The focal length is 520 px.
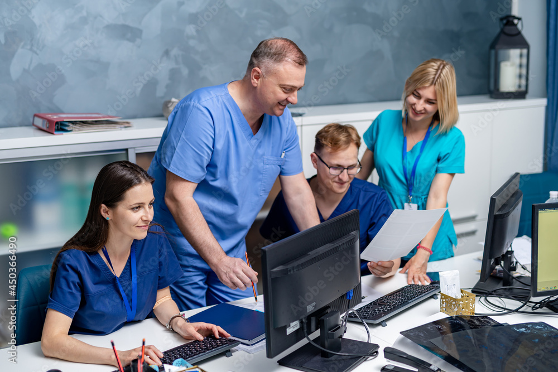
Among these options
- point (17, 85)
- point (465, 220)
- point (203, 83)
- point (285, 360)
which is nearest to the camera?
point (285, 360)

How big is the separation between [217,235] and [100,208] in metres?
0.49

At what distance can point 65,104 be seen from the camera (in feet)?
8.13

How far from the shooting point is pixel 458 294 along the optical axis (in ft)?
5.45

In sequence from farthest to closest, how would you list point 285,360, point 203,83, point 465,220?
1. point 465,220
2. point 203,83
3. point 285,360

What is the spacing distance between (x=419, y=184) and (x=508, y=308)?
2.35ft

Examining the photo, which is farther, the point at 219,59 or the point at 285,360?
the point at 219,59

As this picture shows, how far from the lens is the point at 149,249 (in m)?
1.70

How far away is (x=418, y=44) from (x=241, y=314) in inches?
95.4

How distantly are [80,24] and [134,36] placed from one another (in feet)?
0.84

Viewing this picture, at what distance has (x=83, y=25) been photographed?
2438mm

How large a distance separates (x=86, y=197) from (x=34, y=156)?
31 cm

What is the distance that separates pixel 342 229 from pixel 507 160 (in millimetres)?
2318

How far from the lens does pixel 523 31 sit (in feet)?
11.8

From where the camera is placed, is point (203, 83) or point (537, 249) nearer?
point (537, 249)

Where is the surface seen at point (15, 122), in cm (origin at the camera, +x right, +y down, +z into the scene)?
(-121, -29, 239)

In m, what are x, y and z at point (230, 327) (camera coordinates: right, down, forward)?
(-0.15, 0.43, 1.58)

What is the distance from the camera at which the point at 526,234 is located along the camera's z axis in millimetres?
2674

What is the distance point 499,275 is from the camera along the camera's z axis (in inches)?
77.9

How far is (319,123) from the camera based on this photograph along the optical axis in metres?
2.73

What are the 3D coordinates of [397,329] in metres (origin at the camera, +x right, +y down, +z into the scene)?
(0.36, 0.44, 1.58)

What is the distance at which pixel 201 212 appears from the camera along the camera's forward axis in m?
1.86
